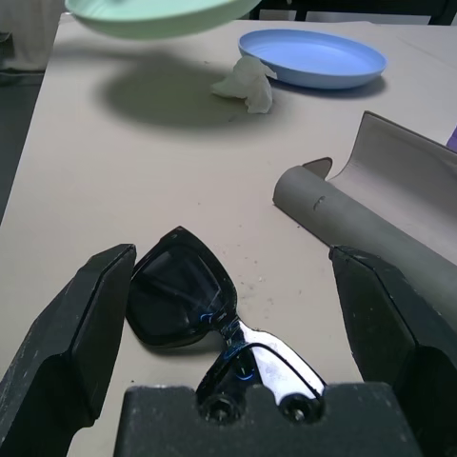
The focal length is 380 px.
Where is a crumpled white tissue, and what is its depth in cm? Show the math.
Position in the image: (244, 79)
Edges: (240, 98), (259, 61)
Apparent span = sqrt((259 - 240)^2 + (98 - 61)^2) = 42 px
Real span ≈ 4.0 cm
Distance = focal length * real span / apparent span = 380 * 4.0 / 42 = 36.2 cm
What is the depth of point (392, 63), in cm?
55.5
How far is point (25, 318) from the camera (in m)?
0.18
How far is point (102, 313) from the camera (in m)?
0.10
